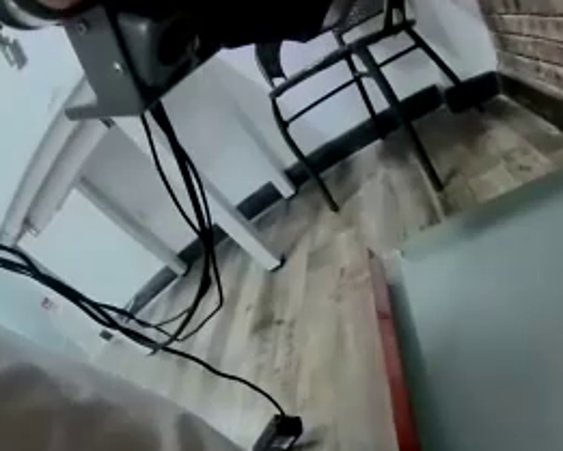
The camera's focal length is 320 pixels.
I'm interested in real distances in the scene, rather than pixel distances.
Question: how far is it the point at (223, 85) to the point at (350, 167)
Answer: roughly 0.592 metres

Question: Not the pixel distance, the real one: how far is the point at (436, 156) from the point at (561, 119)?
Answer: roughly 0.383 metres

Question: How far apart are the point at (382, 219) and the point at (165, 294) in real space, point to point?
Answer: roughly 1.463 metres

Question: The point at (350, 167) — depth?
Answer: roughly 1.358 metres

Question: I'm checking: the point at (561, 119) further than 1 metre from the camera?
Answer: no

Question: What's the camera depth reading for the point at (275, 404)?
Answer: roughly 0.645 metres

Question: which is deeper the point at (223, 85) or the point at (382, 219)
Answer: the point at (223, 85)

